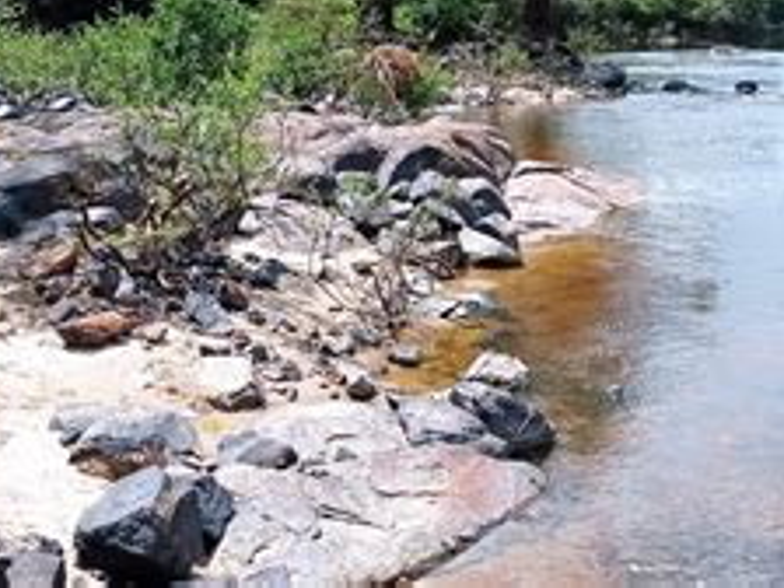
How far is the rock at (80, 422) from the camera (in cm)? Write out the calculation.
Edges: (59, 443), (103, 406)
Physical span: about 30.0 cm
Apparent span = sqrt((103 - 59)^2 + (443 - 406)^2) = 57 px
Focal length: about 1420 px
Distance = focal length * physical span / apparent span = 1420 * 30.0 / 57 = 747.4 cm
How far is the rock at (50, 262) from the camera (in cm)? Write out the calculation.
Edges: (25, 273), (82, 250)
Physical span: about 43.2 cm
Apparent span = sqrt((82 - 25)^2 + (273 - 250)^2) = 61 px
Distance = focal length * physical span / apparent span = 1420 * 43.2 / 61 = 1005.6 cm
